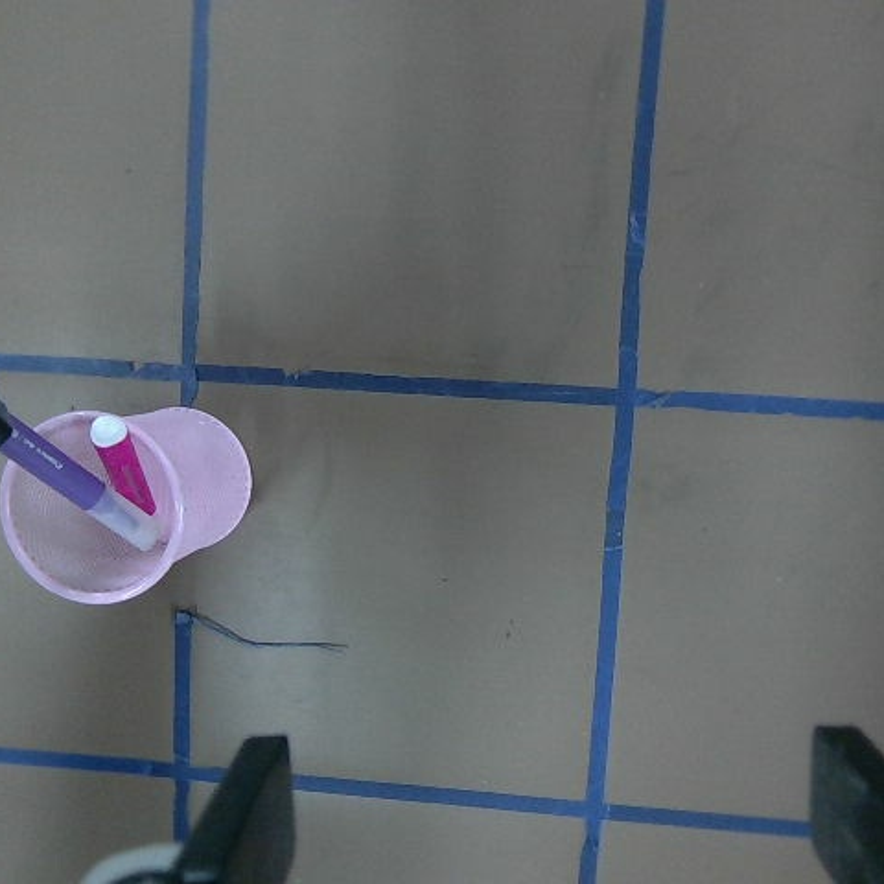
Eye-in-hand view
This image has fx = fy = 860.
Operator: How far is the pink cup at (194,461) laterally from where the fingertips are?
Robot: Left by 0.154 m
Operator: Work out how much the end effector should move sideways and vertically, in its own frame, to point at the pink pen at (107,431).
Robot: Left by 0.179 m and up by 0.038 m
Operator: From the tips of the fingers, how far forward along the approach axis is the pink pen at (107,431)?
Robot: 0.224 m
